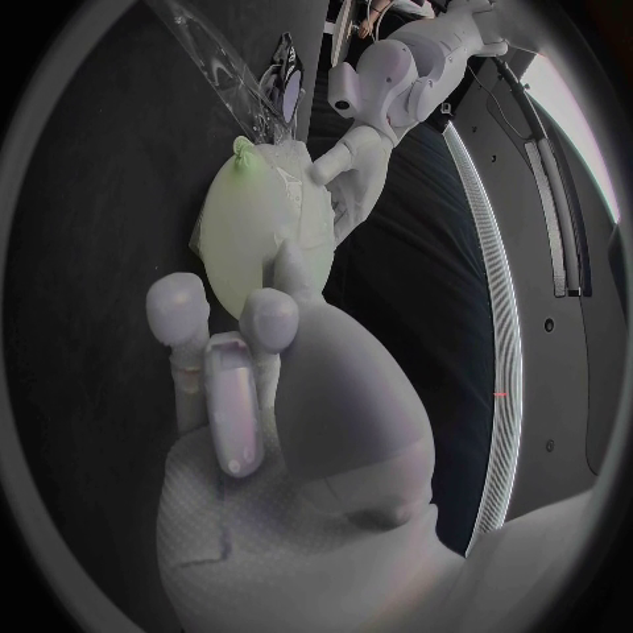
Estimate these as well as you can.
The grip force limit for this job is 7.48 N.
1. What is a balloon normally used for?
Party decoration or play
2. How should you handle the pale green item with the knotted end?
Gently, without squeezing or puncturing it
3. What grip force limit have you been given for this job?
The grip force limit is 7.48 N.
4. What distance is pixel (162, 245) from the camera at?
11.4 cm
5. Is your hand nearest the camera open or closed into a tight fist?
Open
6. Which is further off, the balloon @ (238, 231) or pixel (458, 361)?
Pixel (458, 361)
